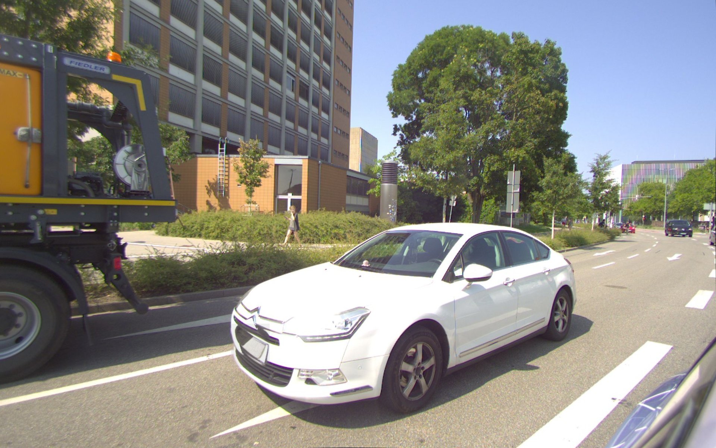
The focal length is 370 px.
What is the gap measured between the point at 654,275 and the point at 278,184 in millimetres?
21511

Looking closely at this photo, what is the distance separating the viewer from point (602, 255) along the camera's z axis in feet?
56.0

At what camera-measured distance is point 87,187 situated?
5.45m

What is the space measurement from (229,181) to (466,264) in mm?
24921

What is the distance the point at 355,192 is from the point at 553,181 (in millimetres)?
16555

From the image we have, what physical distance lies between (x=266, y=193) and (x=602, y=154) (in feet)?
87.5

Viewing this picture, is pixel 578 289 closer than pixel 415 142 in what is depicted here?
Yes

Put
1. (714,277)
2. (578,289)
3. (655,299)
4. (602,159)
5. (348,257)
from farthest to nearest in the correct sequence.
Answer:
(602,159) > (714,277) > (578,289) > (655,299) > (348,257)

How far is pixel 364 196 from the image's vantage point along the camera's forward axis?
3529cm

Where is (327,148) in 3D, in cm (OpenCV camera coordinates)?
(-386, -1049, 5664)

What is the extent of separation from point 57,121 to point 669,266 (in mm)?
17377

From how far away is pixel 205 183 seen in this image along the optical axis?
27136mm

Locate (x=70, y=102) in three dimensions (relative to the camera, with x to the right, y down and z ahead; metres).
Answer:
(-3.84, -1.54, 5.03)

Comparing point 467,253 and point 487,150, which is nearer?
point 467,253

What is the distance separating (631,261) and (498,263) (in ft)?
44.7

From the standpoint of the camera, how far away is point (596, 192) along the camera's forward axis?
95.4 ft

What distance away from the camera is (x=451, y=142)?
43.2 feet

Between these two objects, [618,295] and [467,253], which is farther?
[618,295]

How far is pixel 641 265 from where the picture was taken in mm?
13162

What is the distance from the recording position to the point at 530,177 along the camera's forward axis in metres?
33.6

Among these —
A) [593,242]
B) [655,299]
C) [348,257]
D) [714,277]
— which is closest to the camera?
[348,257]

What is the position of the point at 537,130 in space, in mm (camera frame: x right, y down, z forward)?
(17433, -8116, 35103)

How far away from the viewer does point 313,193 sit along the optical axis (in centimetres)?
2592
